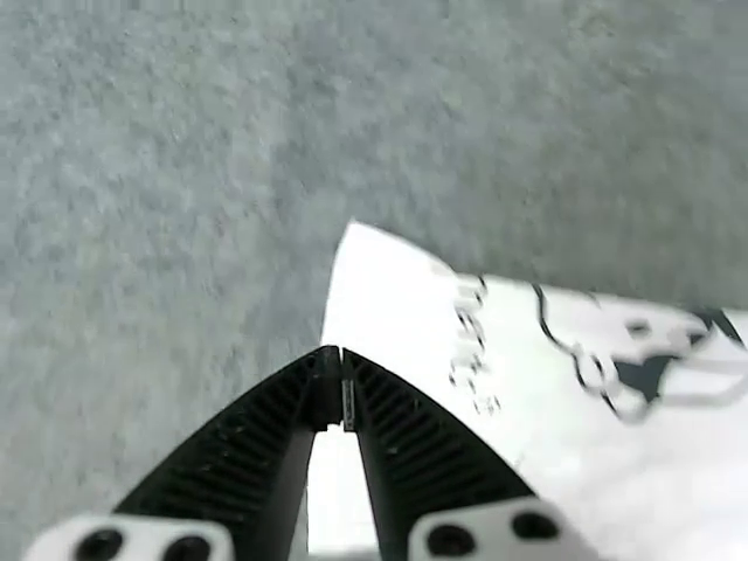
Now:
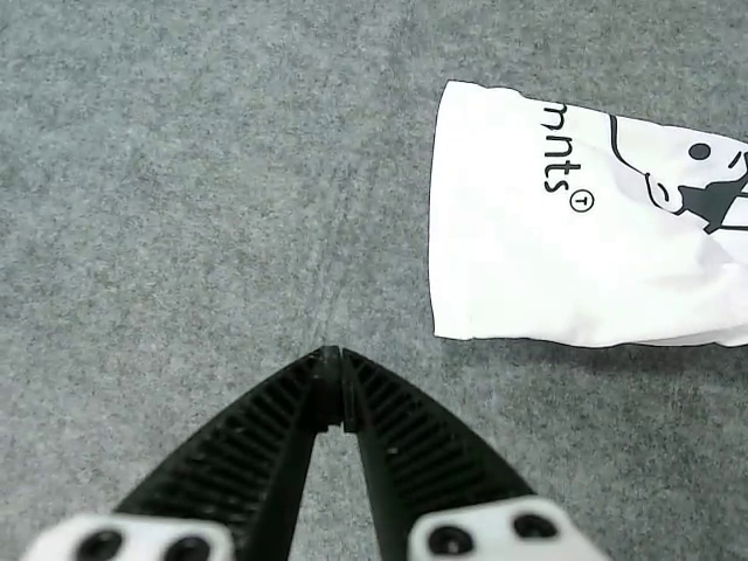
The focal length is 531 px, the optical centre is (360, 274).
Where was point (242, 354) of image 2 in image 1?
out of view
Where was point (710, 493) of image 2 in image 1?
out of view
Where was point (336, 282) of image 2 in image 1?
hidden
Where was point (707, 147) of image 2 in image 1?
[648, 324]
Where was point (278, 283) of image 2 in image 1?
hidden
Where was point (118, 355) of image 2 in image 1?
out of view
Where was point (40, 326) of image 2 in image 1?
out of view
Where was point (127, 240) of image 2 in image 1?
out of view
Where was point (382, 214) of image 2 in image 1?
hidden
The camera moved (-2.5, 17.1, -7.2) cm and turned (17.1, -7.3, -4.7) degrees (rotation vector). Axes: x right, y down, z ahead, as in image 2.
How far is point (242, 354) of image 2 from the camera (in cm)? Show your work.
In image 1: out of view, so can't triangulate
Depth by eye ≈ 29.5 cm
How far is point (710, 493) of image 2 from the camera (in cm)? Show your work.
In image 1: out of view, so can't triangulate
Depth by eye ≈ 25.0 cm
